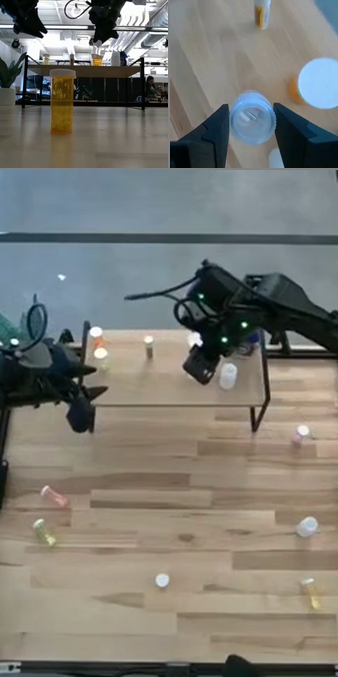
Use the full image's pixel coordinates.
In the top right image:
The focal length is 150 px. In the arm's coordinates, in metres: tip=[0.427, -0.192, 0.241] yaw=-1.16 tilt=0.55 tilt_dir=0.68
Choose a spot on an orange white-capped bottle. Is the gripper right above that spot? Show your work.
Orange white-capped bottle: at (320, 86)
Going straight down, the gripper lands at: (251, 109)
Offset right in the image ~ 0.060 m
Offset up in the image ~ 0.021 m
Image right, in the arm's axes = (cos(yaw), sin(yaw)) = (cos(-1.16), sin(-1.16)) = (0.399, -0.917)
Image up, in the arm's axes = (-sin(yaw), cos(yaw)) = (0.917, 0.399)
Move = offset right * image right + offset up * image up = 0.060 * (0.399, -0.917) + 0.021 * (0.917, 0.399) = (0.043, -0.047) m
New position = tip + move = (0.427, -0.192) + (0.043, -0.047) = (0.470, -0.239) m
Length of the move = sqrt(0.043**2 + (-0.047)**2) = 0.064 m
Lined up (within 0.02 m)? 0.064 >= 0.02, so no
